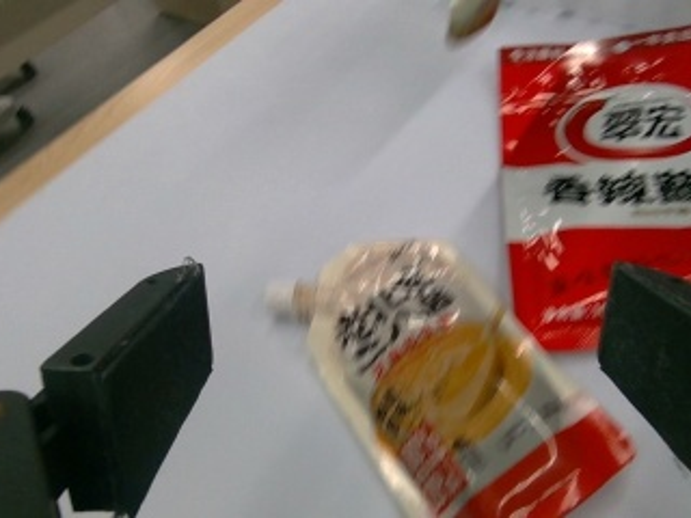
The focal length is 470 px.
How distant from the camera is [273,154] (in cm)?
34.1

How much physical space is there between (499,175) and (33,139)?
1.741 meters

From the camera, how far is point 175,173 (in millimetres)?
353

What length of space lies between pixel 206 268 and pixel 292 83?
0.183m

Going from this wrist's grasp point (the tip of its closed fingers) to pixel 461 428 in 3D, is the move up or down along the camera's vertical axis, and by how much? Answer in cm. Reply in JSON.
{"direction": "down", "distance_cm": 6.1}

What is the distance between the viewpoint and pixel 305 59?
404 millimetres

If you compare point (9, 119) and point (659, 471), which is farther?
point (9, 119)

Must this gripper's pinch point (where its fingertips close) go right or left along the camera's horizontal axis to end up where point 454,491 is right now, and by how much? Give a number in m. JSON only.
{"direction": "right", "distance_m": 0.030}

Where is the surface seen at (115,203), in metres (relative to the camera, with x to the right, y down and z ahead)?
(-0.170, -0.041, 0.348)

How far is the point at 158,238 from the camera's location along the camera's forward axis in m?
0.318

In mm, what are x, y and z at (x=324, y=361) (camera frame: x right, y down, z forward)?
(-10, 52, 240)

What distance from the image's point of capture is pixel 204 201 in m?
0.328

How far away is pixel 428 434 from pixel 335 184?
175 millimetres

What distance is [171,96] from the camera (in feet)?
1.361

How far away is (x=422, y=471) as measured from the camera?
0.190m

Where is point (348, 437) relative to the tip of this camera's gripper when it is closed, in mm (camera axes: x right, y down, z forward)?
(-10, 75, 104)

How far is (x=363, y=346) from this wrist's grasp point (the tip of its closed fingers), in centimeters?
12.5

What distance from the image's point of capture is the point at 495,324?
213mm

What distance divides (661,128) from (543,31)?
5.38 inches

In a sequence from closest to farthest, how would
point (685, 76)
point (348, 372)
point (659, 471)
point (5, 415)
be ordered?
point (5, 415) < point (659, 471) < point (348, 372) < point (685, 76)

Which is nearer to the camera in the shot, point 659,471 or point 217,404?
point 659,471

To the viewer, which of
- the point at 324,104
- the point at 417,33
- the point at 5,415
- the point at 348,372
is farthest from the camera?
the point at 417,33

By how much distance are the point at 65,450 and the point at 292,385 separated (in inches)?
6.94

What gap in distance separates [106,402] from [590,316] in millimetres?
202

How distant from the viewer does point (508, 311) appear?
0.715 feet

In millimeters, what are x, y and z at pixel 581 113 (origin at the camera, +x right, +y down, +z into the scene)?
(150, -92, 293)

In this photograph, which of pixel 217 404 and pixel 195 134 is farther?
pixel 195 134
